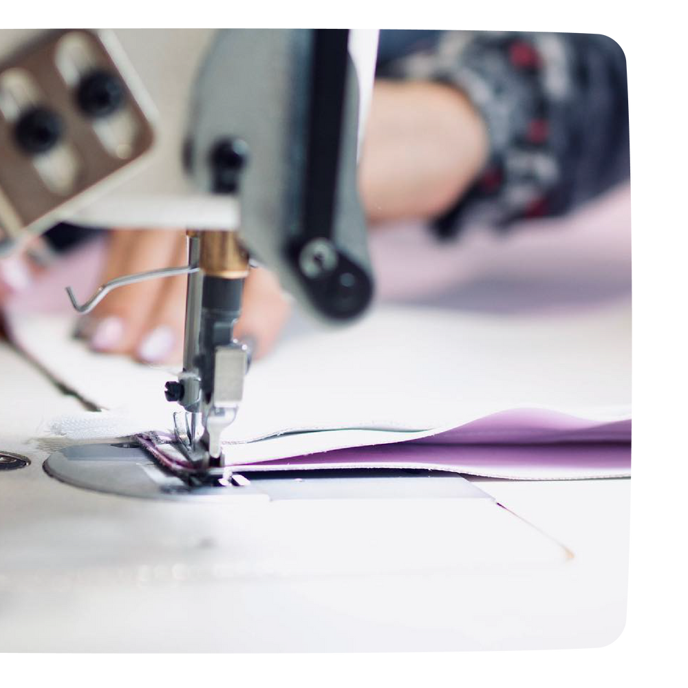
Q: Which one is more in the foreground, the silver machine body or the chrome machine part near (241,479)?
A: The silver machine body is closest.
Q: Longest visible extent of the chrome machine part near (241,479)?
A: I'd guess 112 mm.
